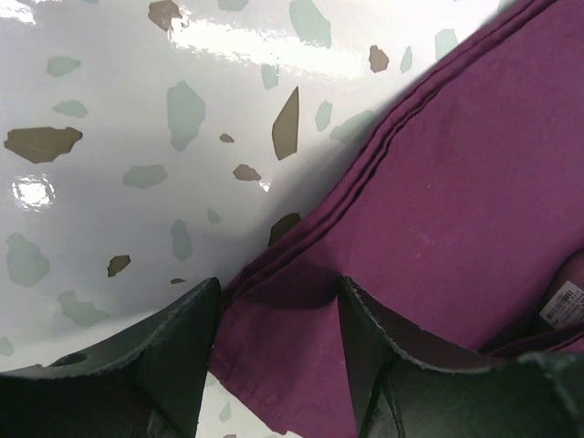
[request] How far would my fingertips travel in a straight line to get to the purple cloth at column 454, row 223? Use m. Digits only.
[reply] 0.110
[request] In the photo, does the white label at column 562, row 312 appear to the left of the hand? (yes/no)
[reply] No.
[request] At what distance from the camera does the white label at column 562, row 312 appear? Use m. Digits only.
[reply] 0.284
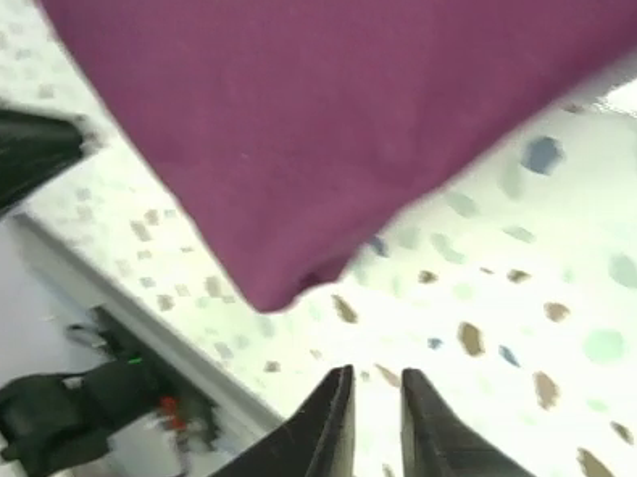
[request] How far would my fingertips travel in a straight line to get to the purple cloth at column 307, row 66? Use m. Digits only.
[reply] 0.116
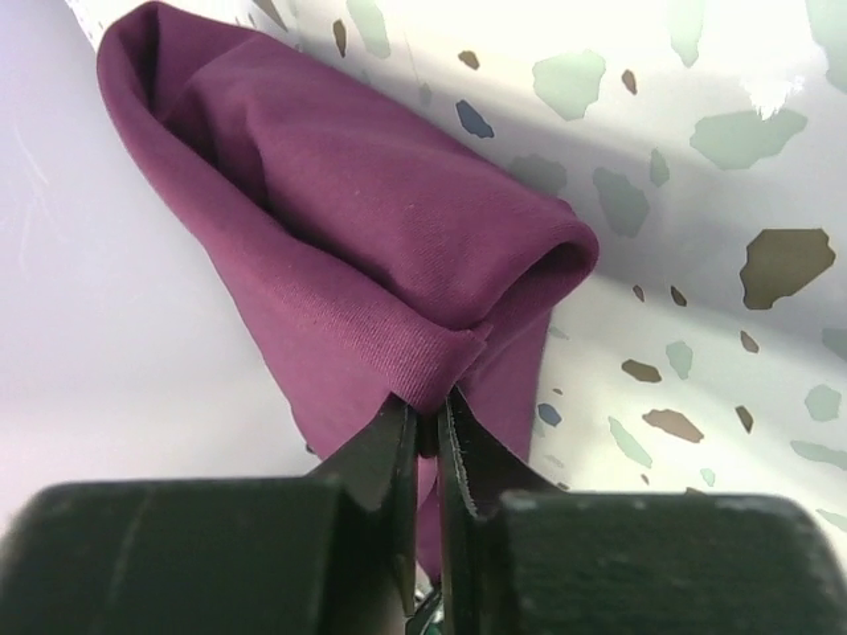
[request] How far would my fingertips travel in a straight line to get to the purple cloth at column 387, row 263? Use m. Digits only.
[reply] 0.039
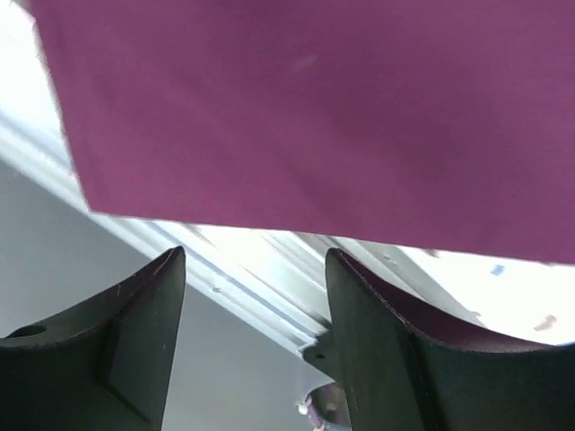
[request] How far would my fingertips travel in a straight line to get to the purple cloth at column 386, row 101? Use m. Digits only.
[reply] 0.093
